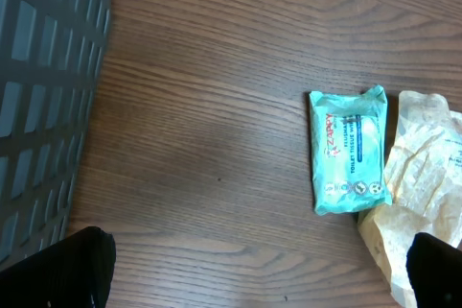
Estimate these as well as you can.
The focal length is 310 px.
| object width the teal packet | 6.9 cm |
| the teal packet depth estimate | 30.6 cm |
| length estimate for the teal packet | 11.9 cm |
